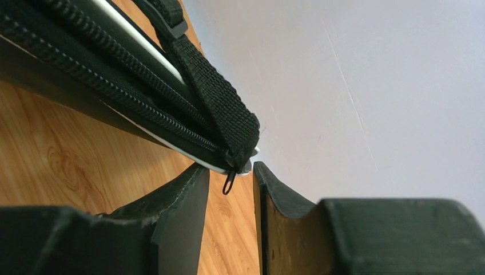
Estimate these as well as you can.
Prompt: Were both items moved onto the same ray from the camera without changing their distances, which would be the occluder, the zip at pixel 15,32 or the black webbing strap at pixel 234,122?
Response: The zip.

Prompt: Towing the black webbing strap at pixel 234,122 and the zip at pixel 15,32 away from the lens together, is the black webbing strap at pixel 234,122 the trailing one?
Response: No.

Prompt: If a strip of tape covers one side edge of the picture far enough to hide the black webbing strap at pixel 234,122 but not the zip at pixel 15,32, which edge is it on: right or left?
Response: Right.

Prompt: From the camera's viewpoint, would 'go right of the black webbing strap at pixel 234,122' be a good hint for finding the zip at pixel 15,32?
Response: No.

